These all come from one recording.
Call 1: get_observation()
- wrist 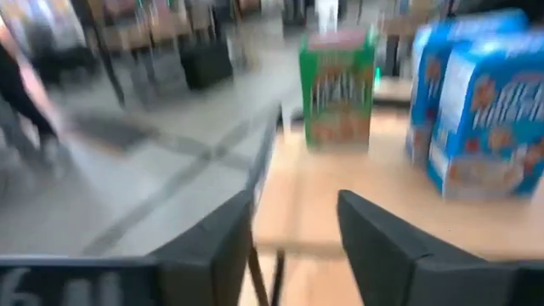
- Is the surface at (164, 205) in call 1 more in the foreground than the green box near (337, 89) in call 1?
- No
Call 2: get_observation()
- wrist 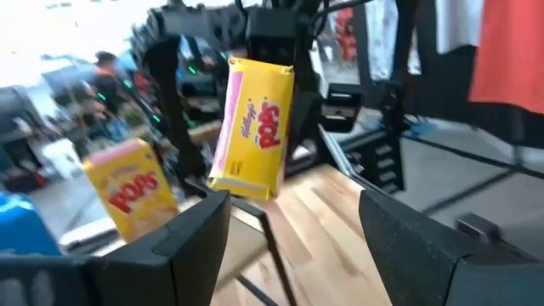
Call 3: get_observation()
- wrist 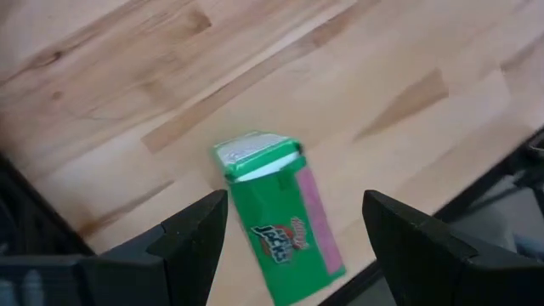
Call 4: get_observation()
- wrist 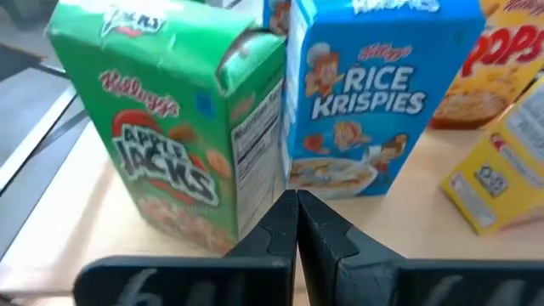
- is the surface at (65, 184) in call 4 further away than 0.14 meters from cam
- Yes
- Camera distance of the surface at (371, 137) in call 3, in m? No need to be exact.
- 0.3 meters
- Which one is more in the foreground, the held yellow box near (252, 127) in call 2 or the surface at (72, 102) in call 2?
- The held yellow box near (252, 127) in call 2
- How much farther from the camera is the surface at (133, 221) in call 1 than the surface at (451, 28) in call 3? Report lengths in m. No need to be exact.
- 1.4 meters
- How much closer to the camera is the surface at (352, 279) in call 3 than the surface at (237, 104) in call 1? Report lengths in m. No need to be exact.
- 2.8 meters
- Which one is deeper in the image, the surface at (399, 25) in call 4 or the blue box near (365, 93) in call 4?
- The blue box near (365, 93) in call 4
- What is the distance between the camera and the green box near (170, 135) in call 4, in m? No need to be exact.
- 0.1 meters
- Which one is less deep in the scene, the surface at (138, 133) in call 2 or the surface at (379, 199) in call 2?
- The surface at (379, 199) in call 2
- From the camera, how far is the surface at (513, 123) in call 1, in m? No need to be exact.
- 0.2 meters
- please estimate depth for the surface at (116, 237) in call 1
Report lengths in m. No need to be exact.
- 1.6 meters
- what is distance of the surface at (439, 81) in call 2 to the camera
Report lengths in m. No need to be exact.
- 2.9 meters
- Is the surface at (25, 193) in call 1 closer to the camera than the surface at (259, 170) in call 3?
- No
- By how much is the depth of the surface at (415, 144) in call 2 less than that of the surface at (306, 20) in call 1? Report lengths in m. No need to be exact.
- 1.4 meters
